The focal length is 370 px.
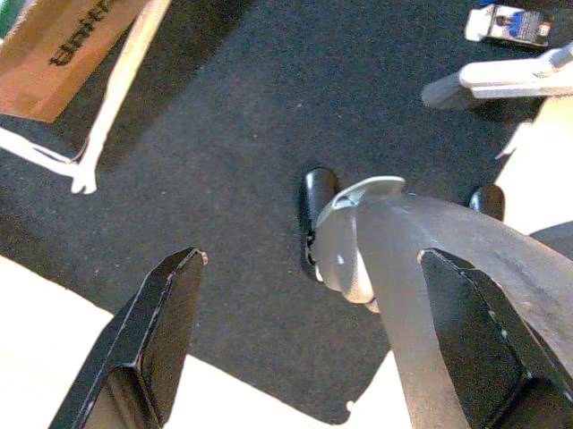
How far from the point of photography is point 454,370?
0.298 ft

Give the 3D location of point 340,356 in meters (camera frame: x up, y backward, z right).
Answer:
(-0.263, -0.656, 0.092)

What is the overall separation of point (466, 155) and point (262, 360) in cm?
50.5

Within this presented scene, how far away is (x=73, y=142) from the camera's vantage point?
1.953 feet

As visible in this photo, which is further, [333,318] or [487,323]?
[333,318]

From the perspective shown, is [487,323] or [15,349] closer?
[487,323]

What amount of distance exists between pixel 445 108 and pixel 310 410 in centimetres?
58.7

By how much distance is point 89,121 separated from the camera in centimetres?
59.1

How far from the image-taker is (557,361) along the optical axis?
0.067 m

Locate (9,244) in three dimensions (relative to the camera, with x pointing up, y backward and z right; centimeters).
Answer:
(-5.8, -62.5, -48.3)

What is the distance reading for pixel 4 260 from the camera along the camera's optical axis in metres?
0.630

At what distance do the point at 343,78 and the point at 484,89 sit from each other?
0.216 m

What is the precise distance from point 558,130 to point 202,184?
1.962 ft

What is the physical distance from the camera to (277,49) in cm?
58.3

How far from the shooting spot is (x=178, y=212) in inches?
24.28

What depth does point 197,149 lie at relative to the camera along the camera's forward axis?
0.602 m

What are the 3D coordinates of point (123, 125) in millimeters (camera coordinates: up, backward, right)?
(140, -594, -272)

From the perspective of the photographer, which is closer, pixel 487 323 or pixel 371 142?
pixel 487 323

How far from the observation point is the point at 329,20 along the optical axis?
577 mm

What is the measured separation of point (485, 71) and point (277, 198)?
370mm

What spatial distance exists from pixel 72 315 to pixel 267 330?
1.147 ft
